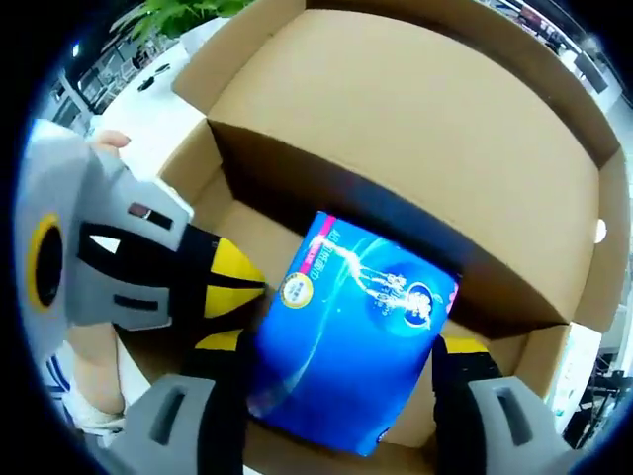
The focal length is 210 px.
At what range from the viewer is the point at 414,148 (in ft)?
0.275

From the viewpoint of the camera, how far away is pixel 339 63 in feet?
0.290

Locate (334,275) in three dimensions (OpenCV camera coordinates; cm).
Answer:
(0.0, 1.7, 10.6)

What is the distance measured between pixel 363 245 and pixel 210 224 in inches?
5.42

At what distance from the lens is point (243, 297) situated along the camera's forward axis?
119 millimetres

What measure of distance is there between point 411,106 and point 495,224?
0.071m

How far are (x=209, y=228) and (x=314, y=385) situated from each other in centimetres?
15.3

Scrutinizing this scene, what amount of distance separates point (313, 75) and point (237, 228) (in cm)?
14.0

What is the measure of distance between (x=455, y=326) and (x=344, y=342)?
116 millimetres

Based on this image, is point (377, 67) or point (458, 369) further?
point (377, 67)

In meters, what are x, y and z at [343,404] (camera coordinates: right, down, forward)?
(0.005, 0.087, 0.087)

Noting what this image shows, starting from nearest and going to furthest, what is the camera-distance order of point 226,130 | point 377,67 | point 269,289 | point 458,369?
point 458,369, point 377,67, point 226,130, point 269,289

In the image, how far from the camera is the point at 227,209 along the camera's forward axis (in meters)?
0.177

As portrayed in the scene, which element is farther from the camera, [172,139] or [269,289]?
[269,289]

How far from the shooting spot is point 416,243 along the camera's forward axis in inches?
4.30

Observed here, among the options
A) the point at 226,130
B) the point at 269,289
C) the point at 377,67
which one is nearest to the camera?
the point at 377,67

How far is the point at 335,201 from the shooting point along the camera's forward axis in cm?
11.9

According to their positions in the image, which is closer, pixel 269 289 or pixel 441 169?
pixel 441 169

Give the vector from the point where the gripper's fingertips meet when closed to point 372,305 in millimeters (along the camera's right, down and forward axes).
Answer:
(8, -23, -27)

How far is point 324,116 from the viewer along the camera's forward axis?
90 millimetres

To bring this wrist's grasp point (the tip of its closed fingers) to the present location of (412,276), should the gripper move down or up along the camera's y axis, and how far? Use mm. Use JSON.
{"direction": "up", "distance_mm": 37}

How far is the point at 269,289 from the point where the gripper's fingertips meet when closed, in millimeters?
74

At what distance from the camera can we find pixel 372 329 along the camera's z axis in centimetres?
9.7

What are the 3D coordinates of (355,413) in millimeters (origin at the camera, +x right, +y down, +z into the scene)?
(12, 94, 85)

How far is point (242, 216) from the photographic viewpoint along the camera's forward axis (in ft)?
0.583

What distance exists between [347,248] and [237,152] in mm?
101

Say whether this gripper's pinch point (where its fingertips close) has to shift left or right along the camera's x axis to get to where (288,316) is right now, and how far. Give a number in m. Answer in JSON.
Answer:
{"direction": "left", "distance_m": 0.035}
